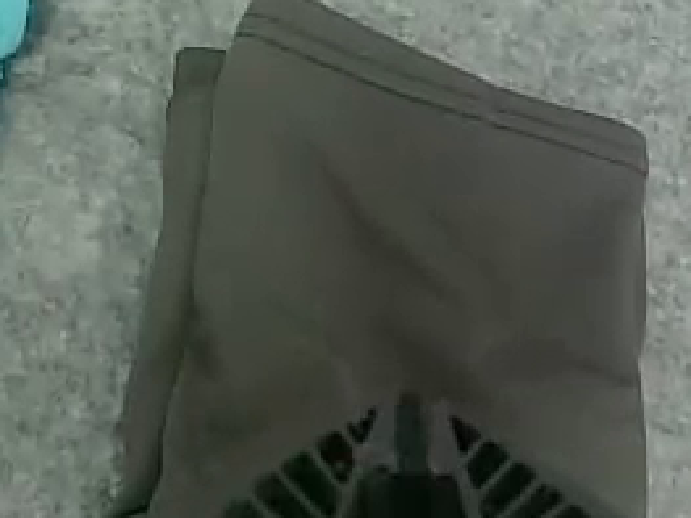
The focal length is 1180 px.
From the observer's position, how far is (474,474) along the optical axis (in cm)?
12.3

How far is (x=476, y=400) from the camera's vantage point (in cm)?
36.4

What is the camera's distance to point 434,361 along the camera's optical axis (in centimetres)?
36.7

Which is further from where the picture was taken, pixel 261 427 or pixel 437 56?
pixel 437 56

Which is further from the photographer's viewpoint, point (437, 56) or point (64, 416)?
point (437, 56)

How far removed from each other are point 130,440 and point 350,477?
23.4 cm

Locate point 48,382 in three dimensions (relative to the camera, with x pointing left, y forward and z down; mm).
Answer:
(82, 346, 34)

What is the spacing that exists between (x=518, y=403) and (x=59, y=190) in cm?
15.2

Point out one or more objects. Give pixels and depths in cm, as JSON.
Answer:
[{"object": "dark olive shirt", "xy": [400, 280], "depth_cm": 37.0}]

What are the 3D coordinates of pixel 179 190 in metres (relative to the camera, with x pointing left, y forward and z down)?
(0.049, 0.362, -0.020)

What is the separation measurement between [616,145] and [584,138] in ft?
0.039

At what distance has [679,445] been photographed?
410 millimetres

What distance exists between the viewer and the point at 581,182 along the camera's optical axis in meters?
0.394

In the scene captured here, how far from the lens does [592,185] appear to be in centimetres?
39.5

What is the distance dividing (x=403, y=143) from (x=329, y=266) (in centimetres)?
4.8

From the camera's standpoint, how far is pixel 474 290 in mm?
377

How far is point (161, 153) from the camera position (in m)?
0.377

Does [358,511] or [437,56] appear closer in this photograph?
[358,511]
